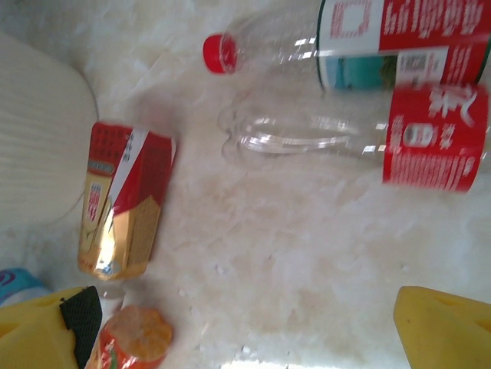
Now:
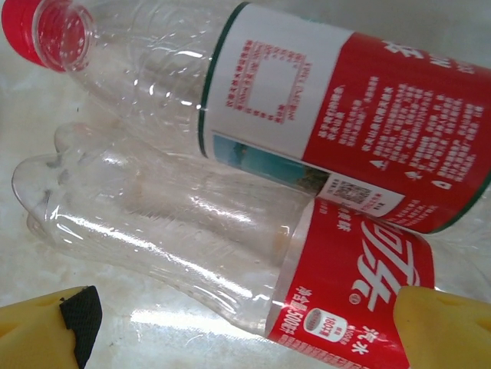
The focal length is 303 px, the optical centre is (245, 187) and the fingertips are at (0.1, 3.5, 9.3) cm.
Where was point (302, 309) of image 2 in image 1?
[400, 127]
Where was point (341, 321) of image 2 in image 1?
[428, 127]
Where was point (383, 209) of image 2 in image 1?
[439, 66]
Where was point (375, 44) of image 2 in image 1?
out of view
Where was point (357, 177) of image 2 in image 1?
[414, 46]
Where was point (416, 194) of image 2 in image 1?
[455, 41]
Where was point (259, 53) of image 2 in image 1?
[342, 6]
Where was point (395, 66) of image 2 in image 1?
out of view
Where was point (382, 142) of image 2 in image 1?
[422, 21]
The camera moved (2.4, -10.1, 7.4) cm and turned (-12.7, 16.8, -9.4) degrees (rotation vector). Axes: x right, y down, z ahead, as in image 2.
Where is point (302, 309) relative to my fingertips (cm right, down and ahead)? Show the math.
In image 1: (400, 127)
Lens distortion: small
Corrected for the turn = (400, 127) rotated by (12.7, -16.8, 9.4) degrees = (318, 82)
Parallax in y = 82 - 309 = -227 px
Pixels from centre = 82 - 187 = -105 px
Depth = (focal length * move down - pixels from centre * move ahead) / parallax = (303 * (-10.1) - (-105) * 7.4) / (-227) = (-3060.3 - (-777)) / (-227) = -2283.3 / (-227) = 10.1 cm
Right of the camera = (x - centre x) * depth / focal length = (302 - 245) * 10.1 / 303 = 1.9 cm
Down from the camera = (y - centre y) * depth / focal length = (309 - 187) * 10.1 / 303 = 4.1 cm
Offset = (right, down, depth) - fingertips = (1.9, 4.1, 10.1) - (0.1, 3.5, 9.3) = (1.8, 0.6, 0.8) cm
Between the fingers? yes
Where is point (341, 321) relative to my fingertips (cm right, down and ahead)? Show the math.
In image 1: (428, 127)
Lens distortion: small
Corrected for the turn = (428, 127) rotated by (12.7, -16.8, 9.4) degrees = (341, 88)
Parallax in y = 88 - 321 = -233 px
Pixels from centre = 88 - 187 = -99 px
Depth = (focal length * move down - pixels from centre * move ahead) / parallax = (303 * (-10.1) - (-99) * 7.4) / (-233) = (-3060.3 - (-732.6)) / (-233) = -2327.7 / (-233) = 10.0 cm
Right of the camera = (x - centre x) * depth / focal length = (341 - 245) * 10.0 / 303 = 3.2 cm
Down from the camera = (y - centre y) * depth / focal length = (321 - 187) * 10.0 / 303 = 4.4 cm
Offset = (right, down, depth) - fingertips = (3.2, 4.4, 10.0) - (0.1, 3.5, 9.3) = (3.1, 0.9, 0.7) cm
Between the fingers? maybe
